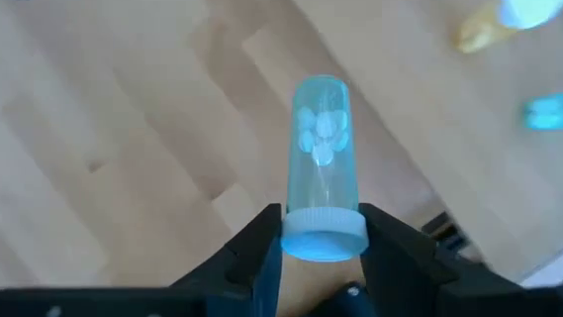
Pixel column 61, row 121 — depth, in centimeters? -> The distance between the lens and pixel column 61, row 121 is 37.9 centimeters.
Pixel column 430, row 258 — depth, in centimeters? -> Relative to the camera, pixel column 430, row 258 sits at a depth of 6.5 centimeters.
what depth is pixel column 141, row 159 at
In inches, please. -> The camera is separated from pixel column 141, row 159 by 14.8 inches.
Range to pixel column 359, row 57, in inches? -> The distance from the camera to pixel column 359, row 57 is 8.4 inches.
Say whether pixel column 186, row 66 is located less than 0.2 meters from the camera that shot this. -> no
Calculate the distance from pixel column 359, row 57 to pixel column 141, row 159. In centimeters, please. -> Between pixel column 359, row 57 and pixel column 141, row 159, the distance is 27.9 centimeters.
